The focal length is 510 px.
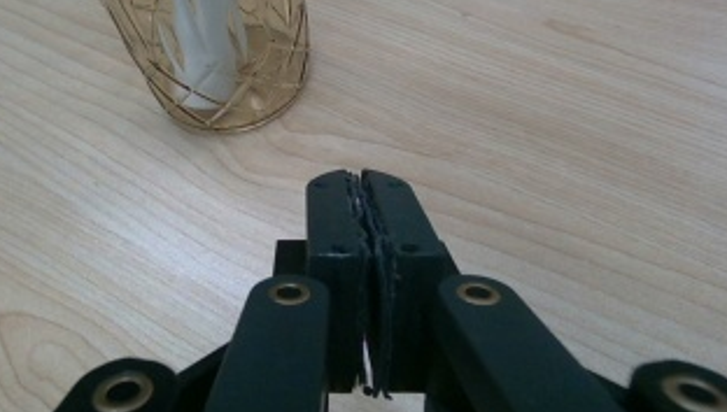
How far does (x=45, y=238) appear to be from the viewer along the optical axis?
0.184m

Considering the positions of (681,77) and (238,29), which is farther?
(681,77)

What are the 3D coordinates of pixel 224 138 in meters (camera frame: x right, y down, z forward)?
(-0.058, -0.028, 0.206)

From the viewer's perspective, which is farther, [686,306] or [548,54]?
[548,54]

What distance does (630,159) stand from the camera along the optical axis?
0.640ft

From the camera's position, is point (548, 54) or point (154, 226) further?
point (548, 54)

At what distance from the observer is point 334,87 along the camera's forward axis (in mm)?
218

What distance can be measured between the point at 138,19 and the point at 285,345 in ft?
0.467

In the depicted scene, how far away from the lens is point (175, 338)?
0.538ft

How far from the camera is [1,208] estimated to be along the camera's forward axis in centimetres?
19.1

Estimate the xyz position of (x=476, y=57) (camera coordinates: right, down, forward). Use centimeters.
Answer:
(4.9, -6.5, 22.4)

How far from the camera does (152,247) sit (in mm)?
181

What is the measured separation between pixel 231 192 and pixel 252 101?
0.038 meters

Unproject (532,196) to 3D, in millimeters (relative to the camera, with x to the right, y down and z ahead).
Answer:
(60, -4, 188)

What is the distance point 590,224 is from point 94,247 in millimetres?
178

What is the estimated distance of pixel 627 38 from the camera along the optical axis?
22.6 cm

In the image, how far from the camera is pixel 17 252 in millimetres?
181

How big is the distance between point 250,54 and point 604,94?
0.141 metres

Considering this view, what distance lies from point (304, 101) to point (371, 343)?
0.148m

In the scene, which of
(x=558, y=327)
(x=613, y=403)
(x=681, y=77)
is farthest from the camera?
(x=681, y=77)

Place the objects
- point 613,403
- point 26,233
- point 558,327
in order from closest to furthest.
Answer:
1. point 613,403
2. point 558,327
3. point 26,233

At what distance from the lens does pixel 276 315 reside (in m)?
0.067

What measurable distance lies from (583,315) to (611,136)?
0.074 metres
